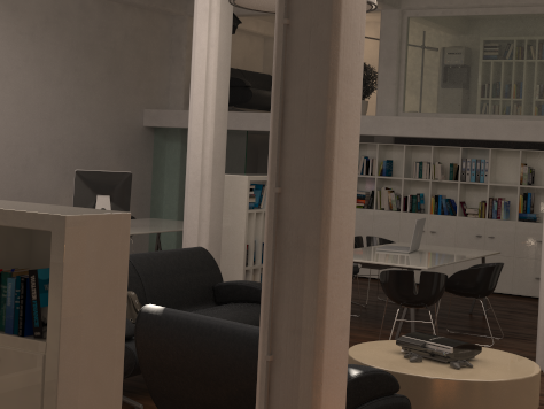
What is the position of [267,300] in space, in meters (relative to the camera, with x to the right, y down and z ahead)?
(-0.02, 0.54, 5.82)

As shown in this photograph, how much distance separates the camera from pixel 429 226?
18237 mm

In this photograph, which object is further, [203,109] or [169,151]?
[169,151]

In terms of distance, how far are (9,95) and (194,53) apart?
5043 millimetres

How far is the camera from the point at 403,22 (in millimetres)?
18998

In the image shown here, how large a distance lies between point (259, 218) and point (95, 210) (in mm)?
9249

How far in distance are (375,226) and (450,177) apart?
5.42 ft

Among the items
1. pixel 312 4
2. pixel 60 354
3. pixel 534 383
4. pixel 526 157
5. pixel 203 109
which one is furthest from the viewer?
pixel 526 157

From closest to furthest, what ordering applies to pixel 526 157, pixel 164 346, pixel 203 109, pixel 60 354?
pixel 60 354, pixel 164 346, pixel 203 109, pixel 526 157

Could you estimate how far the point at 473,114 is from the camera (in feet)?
60.4

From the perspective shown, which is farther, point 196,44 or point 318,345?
point 196,44

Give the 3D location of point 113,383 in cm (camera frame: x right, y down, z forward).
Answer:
(-85, 95, 544)

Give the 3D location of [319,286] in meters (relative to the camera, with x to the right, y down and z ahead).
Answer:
(0.26, 0.45, 5.67)

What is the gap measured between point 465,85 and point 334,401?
13.4 meters

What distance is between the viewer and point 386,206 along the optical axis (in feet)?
61.1

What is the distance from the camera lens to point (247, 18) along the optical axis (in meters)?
23.3

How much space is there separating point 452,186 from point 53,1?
7891 mm

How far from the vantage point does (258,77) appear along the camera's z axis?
929 inches

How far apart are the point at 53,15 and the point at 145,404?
1081 centimetres

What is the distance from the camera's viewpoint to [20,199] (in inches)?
695

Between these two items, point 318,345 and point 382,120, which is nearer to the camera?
point 318,345

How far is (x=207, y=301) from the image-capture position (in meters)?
11.3

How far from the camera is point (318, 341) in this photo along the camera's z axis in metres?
5.69
